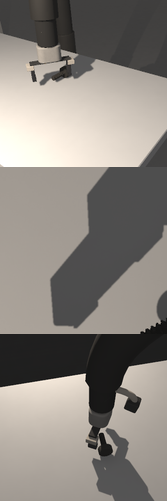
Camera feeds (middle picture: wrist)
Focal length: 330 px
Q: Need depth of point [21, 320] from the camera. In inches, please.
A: I'd say 7in.
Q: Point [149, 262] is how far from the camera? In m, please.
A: It's 0.15m away.
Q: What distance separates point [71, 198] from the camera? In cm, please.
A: The camera is 15cm from point [71, 198].
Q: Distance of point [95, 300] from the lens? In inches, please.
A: Around 6in.
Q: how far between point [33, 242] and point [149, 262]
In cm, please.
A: Roughly 6cm in a straight line.
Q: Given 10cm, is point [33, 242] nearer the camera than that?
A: No
